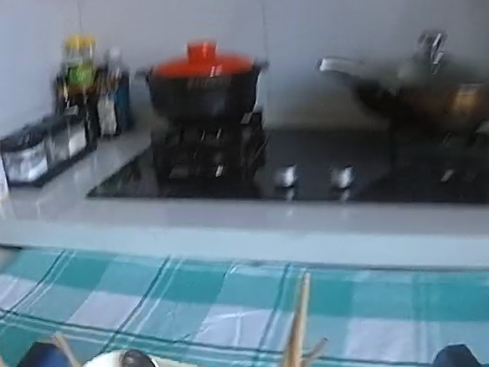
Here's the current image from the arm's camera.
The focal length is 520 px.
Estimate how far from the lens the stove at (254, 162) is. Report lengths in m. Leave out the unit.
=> 0.956
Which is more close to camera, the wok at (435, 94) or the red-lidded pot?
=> wok
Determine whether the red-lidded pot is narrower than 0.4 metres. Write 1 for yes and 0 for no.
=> 1
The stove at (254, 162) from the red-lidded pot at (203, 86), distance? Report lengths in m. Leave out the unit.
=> 0.171
